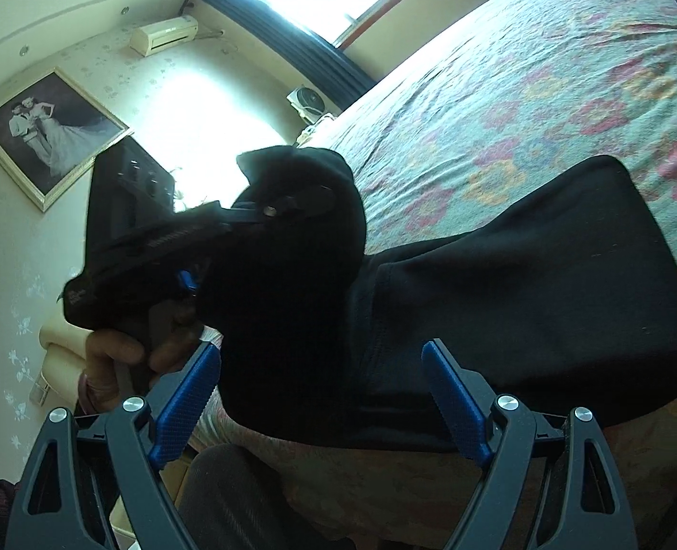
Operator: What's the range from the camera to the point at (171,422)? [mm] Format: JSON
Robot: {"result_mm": 67}
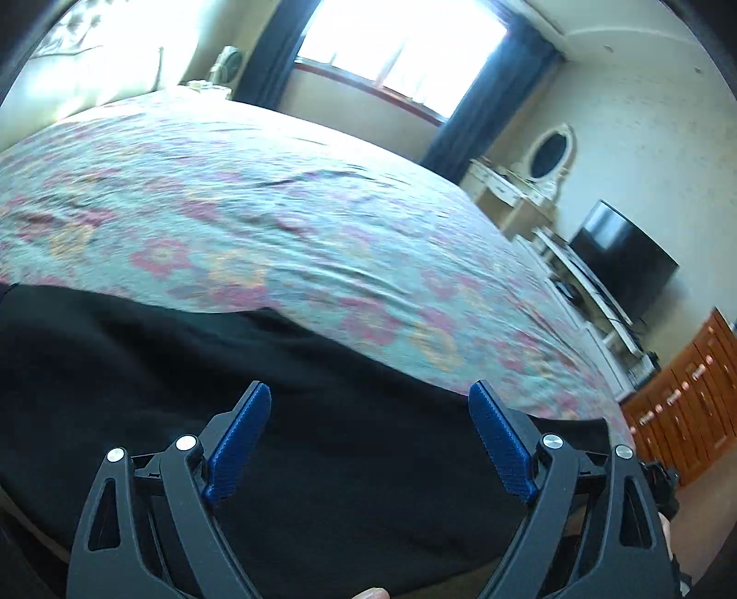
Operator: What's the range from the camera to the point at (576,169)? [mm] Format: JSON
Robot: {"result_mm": 1828}
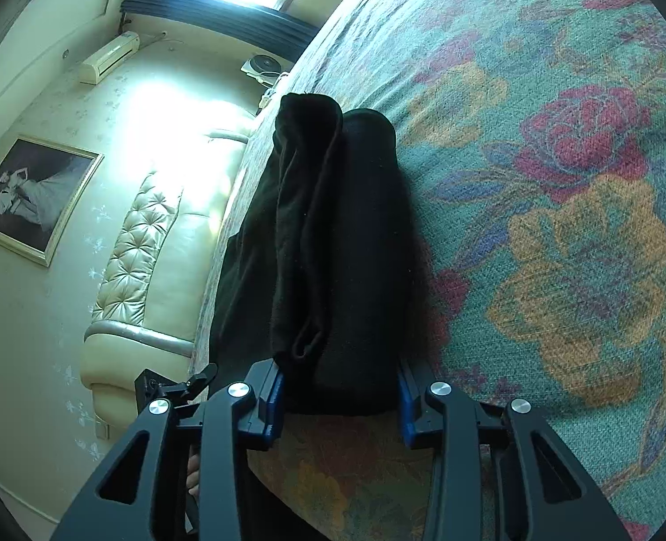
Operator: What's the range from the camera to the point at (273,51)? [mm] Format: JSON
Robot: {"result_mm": 2141}
